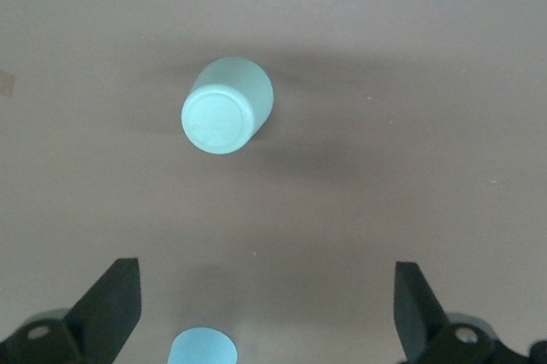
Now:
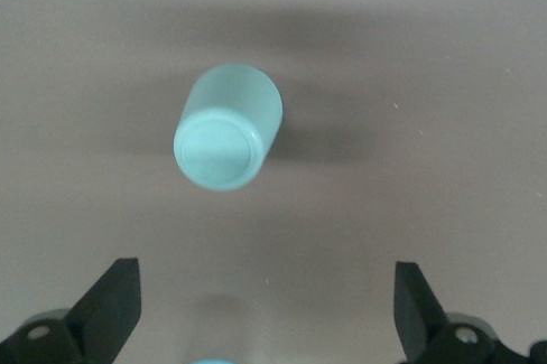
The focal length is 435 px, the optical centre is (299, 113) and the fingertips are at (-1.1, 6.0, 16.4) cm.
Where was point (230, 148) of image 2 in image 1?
[227, 118]
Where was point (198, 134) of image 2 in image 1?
[202, 105]
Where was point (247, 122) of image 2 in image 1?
[242, 98]
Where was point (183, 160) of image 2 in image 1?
[188, 127]
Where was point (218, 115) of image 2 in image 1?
[218, 90]
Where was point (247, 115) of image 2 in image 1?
[243, 93]
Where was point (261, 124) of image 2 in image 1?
[254, 102]
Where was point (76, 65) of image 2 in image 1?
[103, 54]
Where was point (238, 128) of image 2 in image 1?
[235, 101]
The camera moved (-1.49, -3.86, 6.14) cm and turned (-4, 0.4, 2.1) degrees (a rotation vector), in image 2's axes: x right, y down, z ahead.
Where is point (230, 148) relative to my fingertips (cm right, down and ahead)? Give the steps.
In image 1: (227, 118)
Lens distortion: small
Without the rotation = (227, 118) rotated by (4, -0.4, -2.1) degrees = (223, 90)
Shift in y = 90 − 148 = -58 px
Pixels from centre = 90 − 113 = -23 px
Depth = (focal length × move down − pixels from centre × move ahead) / shift = (435 × (-3.86) − (-23) × 6.14) / (-58) = (-1679.1 − (-141.22)) / (-58) = -1537.88 / (-58) = 26.5 cm
Right of the camera = (x − centre x) × depth / focal length = (230 − 299) × 26.5 / 435 = -4.2 cm
Down from the camera = (y − centre y) × depth / focal length = (148 − 113) × 26.5 / 435 = 2.1 cm
From the fingertips = (right, down, depth) − fingertips = (-4.2, 2.1, 26.5) − (-1.1, 6.0, 16.4) = (-3.1, -3.9, 10.1) cm
Between the fingers? no
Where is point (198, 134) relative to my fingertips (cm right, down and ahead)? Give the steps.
In image 1: (202, 105)
Lens distortion: small
Without the rotation = (202, 105) rotated by (4, -0.4, -2.1) degrees = (198, 78)
Shift in y = 78 − 134 = -56 px
Pixels from centre = 78 − 113 = -35 px
Depth = (focal length × move down − pixels from centre × move ahead) / shift = (435 × (-3.86) − (-35) × 6.14) / (-56) = (-1679.1 − (-214.9)) / (-56) = -1464.2 / (-56) = 26.1 cm
Right of the camera = (x − centre x) × depth / focal length = (198 − 299) × 26.1 / 435 = -6.1 cm
Down from the camera = (y − centre y) × depth / focal length = (134 − 113) × 26.1 / 435 = 1.3 cm
From the fingertips = (right, down, depth) − fingertips = (-6.1, 1.3, 26.1) − (-1.1, 6.0, 16.4) = (-5.0, -4.7, 9.7) cm
Between the fingers? no
